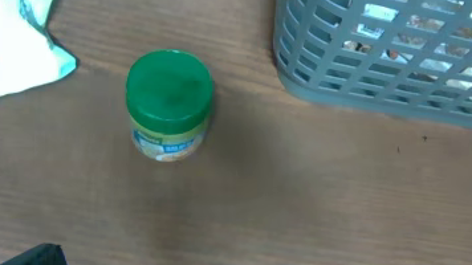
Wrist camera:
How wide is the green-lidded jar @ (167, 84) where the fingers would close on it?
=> My estimate is 2.5 inches.
